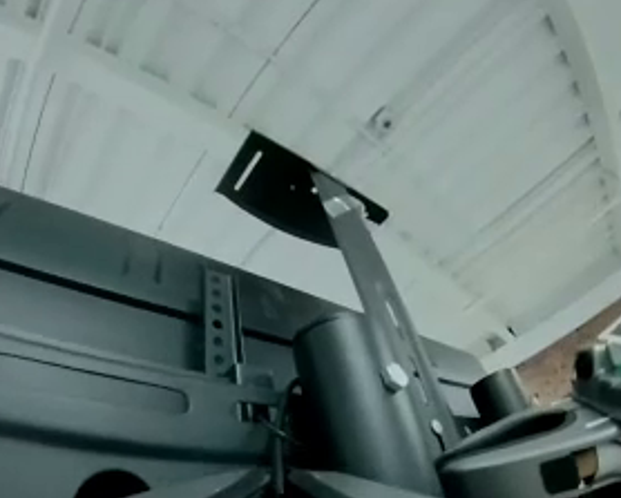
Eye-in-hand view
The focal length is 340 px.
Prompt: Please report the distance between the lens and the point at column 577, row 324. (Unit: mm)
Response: approx. 2969 mm

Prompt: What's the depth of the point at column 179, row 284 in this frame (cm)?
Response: approx. 29.8 cm

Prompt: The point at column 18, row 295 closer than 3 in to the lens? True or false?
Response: false

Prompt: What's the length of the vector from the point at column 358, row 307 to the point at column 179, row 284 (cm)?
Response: approx. 242.0 cm

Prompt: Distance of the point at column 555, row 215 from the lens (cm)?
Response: approx. 236.0 cm

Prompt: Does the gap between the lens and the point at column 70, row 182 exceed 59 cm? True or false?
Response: true

